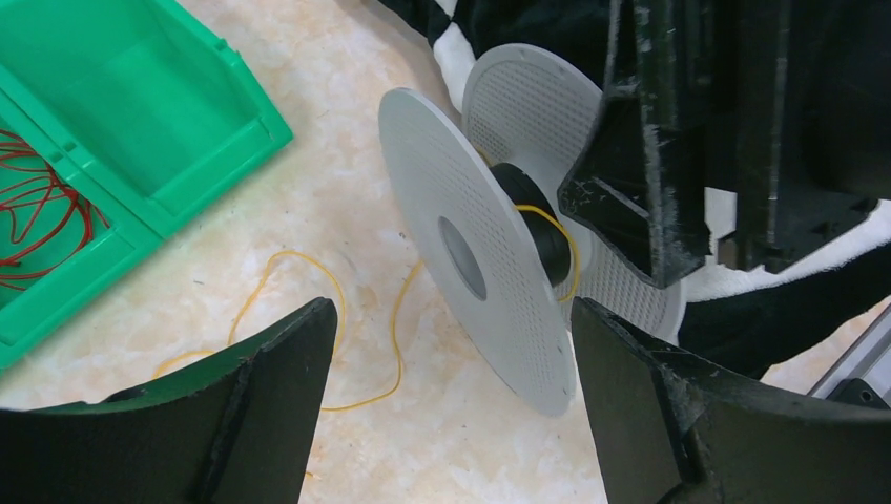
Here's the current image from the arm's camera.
Where is the green three-part bin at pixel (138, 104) left-right relative to the gripper fingers, and how far?
left: 26.0 centimeters
Measured only along the gripper's pointing direction, how far away from the fingertips is the green three-part bin?
25.1 centimeters
